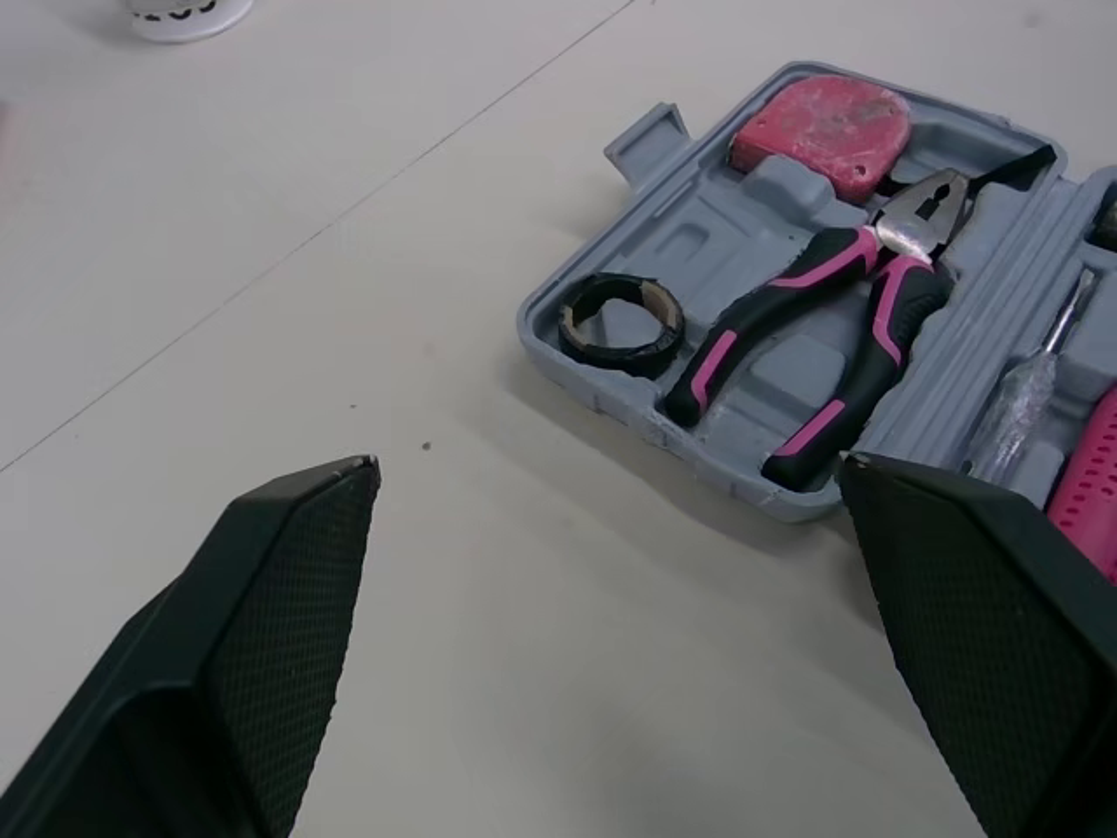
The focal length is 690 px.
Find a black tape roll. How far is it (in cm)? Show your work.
Location: (650, 358)
Edges: (560, 308), (681, 336)
Size in the image = √((681 − 560)² + (336 − 308)²) = 124 px
Real size ≈ 4.2 cm
Depth = focal length × real size / size in the image = 690 × 4.2 / 124 = 23.4 cm
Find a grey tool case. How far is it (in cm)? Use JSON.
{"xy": [704, 227], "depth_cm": 26.2}
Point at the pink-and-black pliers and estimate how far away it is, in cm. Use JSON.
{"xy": [917, 222], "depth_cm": 24.4}
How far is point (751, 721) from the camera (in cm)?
17.2
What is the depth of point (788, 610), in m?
0.19
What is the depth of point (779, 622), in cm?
18.5
